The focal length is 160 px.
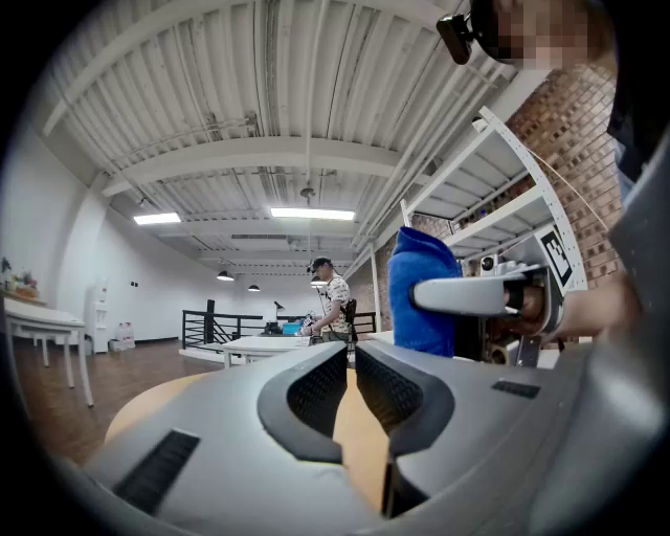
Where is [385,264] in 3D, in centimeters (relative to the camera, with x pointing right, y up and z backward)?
(84.7, -0.3, -309.9)

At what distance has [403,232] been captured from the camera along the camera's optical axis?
139 mm

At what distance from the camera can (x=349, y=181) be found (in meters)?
2.188

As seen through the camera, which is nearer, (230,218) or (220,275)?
(230,218)

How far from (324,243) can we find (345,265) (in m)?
1.006

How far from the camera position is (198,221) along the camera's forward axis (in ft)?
8.369

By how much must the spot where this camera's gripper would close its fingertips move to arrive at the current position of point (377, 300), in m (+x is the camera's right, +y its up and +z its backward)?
(0.733, -0.751, -3.246)

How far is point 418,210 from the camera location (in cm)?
123.4

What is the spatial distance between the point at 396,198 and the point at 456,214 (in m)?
1.096

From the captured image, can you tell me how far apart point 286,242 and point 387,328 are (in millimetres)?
2768

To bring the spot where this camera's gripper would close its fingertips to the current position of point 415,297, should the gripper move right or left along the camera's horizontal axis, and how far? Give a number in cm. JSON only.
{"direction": "right", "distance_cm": 4.8}

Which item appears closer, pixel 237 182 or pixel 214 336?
pixel 237 182

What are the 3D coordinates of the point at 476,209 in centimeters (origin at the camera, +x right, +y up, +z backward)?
(120.5, 49.2, -113.8)

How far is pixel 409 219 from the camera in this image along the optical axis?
1261 mm

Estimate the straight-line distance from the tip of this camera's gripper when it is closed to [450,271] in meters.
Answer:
0.100

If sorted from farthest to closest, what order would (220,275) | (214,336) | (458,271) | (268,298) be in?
(268,298), (220,275), (214,336), (458,271)

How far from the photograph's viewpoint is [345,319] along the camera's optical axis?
4.897ft

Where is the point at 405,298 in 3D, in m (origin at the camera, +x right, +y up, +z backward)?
(0.050, -0.028, -0.122)

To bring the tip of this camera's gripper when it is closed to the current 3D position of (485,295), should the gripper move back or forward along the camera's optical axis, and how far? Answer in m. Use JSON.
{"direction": "back", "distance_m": 0.023}

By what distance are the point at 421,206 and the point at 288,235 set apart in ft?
8.468

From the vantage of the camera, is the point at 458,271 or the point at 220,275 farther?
the point at 220,275

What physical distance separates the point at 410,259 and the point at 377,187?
254.3 cm

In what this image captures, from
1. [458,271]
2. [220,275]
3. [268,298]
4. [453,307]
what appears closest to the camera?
[453,307]

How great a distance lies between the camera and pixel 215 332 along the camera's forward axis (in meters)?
2.808

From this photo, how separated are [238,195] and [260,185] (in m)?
0.475

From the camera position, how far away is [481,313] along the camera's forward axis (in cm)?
8.7

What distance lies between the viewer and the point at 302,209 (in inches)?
77.96
